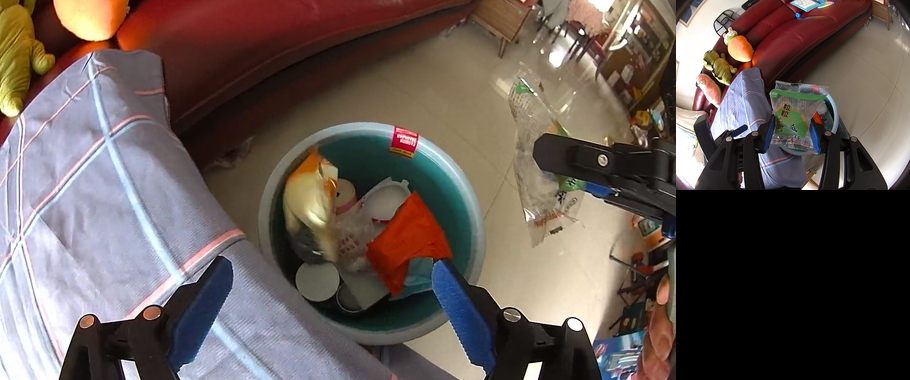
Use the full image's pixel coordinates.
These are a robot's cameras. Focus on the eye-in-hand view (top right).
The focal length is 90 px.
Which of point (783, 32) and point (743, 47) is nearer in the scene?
point (783, 32)

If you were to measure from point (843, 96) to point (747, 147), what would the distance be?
70.8cm

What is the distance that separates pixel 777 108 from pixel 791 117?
0.071 ft

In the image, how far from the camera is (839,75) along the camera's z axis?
686mm

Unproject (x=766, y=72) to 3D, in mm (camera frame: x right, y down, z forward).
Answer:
(-160, -139, 537)

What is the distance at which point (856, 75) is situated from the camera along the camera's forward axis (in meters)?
0.598

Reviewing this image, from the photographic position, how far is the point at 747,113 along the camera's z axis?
12.59 inches

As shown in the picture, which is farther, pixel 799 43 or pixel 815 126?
pixel 799 43

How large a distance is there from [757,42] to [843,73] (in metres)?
0.919

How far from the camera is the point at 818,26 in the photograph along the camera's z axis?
46.3 centimetres

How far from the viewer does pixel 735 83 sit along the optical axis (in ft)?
1.751

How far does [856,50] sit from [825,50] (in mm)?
416

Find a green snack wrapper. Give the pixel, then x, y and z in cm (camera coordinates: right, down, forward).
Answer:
[793,115], at (0.2, 2.6, 10.6)

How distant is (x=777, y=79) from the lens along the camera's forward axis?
593 millimetres

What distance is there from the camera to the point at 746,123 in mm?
304

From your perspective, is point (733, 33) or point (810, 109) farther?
point (733, 33)

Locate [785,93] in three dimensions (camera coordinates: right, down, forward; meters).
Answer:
(-0.008, -0.001, 0.108)

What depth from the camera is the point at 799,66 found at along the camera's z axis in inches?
24.30
